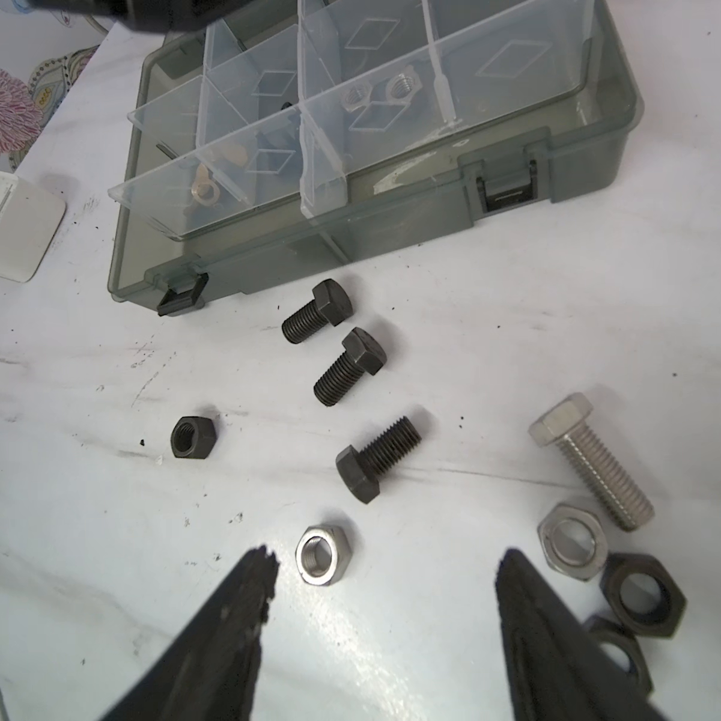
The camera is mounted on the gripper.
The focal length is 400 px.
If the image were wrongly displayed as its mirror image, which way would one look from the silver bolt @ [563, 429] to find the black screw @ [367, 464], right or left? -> right
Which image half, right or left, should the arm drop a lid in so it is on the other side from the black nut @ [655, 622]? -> left
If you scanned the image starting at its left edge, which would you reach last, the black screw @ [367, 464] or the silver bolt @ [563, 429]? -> the silver bolt
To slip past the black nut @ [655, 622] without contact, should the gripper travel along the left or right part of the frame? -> left
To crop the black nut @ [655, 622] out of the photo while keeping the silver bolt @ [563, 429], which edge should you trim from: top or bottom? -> bottom
